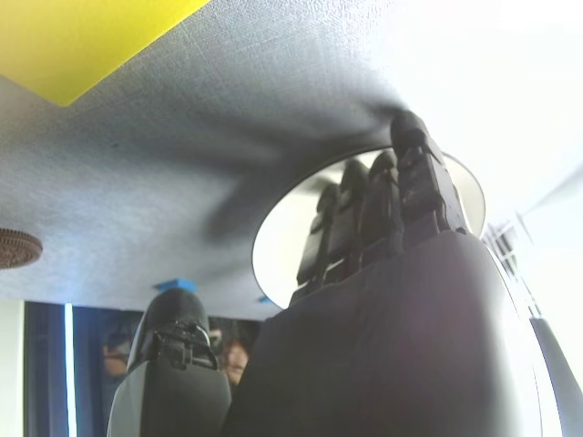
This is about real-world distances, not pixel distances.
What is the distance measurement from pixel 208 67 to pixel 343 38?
51mm

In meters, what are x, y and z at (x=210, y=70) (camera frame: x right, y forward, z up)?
(-0.037, 0.108, 0.059)

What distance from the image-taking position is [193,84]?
112mm

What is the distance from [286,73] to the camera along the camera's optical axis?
0.117 metres

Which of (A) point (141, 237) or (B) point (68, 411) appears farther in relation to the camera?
(B) point (68, 411)

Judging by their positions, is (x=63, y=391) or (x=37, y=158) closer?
(x=37, y=158)

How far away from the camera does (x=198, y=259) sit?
0.860ft

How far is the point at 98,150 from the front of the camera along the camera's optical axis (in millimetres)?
129

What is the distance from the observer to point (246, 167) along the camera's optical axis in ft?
0.531

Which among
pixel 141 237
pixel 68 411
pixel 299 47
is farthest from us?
pixel 68 411

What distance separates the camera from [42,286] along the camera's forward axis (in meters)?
0.233

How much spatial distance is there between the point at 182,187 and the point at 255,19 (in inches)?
3.78

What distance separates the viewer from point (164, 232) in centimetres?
20.6

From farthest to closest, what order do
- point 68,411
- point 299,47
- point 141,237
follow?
1. point 68,411
2. point 141,237
3. point 299,47

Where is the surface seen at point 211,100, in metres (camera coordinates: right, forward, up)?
(-0.040, 0.120, 0.053)

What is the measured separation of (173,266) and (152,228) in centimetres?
7.7

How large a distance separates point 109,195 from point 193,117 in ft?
0.230

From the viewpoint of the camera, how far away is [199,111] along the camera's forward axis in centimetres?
12.3

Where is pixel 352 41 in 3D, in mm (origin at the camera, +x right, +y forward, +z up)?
(15, 112, 72)

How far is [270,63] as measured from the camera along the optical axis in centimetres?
11.2

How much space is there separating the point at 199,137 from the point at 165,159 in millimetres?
22

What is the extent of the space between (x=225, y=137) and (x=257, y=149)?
0.058 ft

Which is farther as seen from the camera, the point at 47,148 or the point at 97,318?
the point at 97,318
